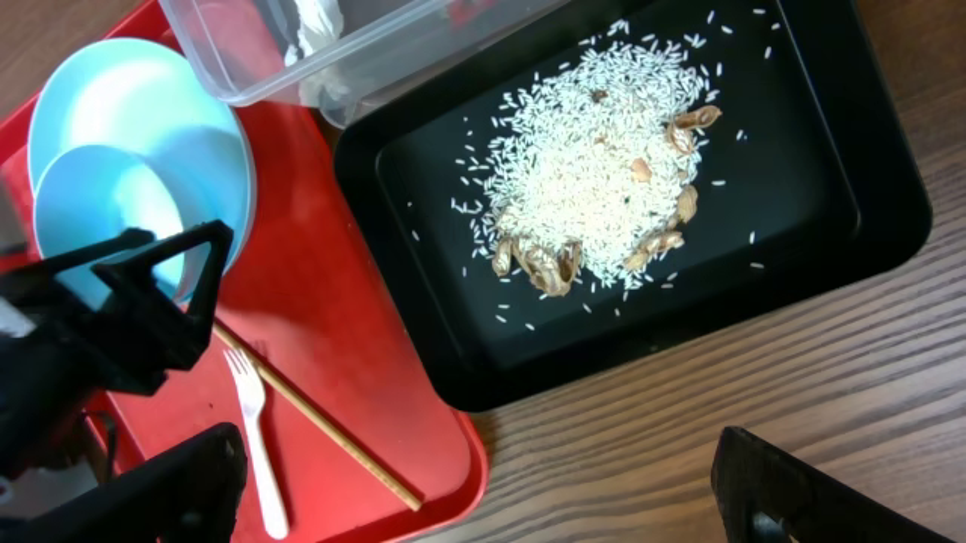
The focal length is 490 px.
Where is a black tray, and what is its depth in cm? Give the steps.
Pixel: (823, 190)
Edges: (376, 261), (881, 82)
Apparent span = √((881 − 376)² + (261 − 82)²) = 536 px
Physical span ≈ 27.3 cm
Distance from the camera = focal length × physical span / apparent span = 490 × 27.3 / 536 = 25.0 cm
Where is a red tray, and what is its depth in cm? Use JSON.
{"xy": [304, 302], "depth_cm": 35.0}
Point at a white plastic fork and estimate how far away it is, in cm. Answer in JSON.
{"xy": [249, 385], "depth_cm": 36.4}
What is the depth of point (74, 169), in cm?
32.1
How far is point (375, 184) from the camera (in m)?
0.318
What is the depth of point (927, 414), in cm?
28.0
